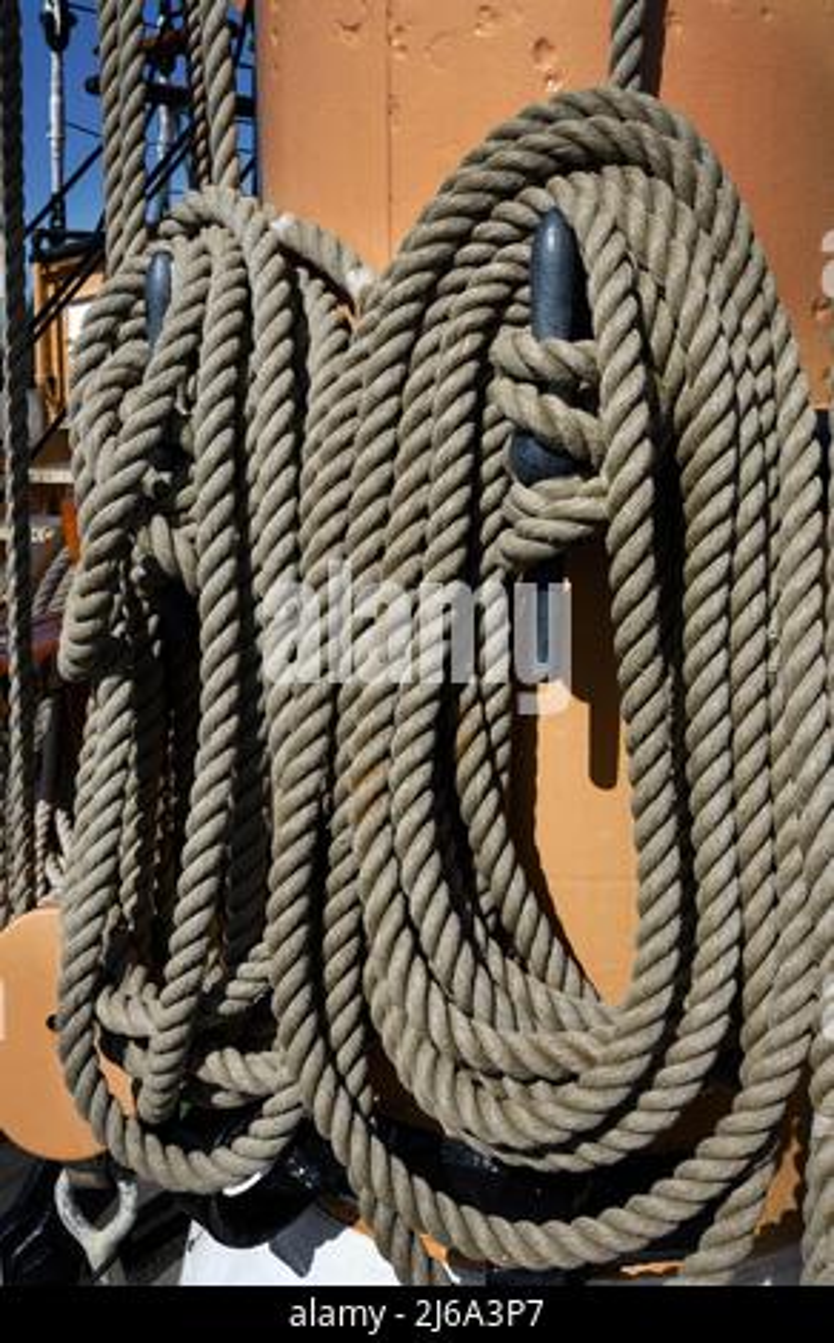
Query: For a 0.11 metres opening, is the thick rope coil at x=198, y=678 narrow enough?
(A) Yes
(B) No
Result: (B) No
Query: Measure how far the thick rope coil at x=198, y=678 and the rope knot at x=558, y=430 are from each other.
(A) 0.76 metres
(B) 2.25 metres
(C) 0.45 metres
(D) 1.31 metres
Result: (C) 0.45 metres
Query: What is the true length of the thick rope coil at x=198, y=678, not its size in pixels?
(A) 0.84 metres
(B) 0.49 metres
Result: (A) 0.84 metres
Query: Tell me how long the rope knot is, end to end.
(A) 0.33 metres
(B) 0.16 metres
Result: (B) 0.16 metres
